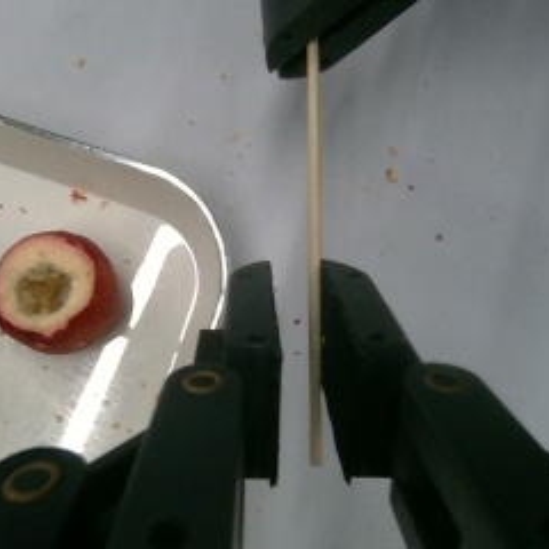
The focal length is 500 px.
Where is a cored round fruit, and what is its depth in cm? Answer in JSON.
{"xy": [56, 296], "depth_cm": 12.1}
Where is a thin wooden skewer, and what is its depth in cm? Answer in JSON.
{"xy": [314, 44], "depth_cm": 11.2}
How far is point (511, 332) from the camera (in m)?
0.141
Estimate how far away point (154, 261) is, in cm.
14.0
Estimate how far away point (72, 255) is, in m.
0.120
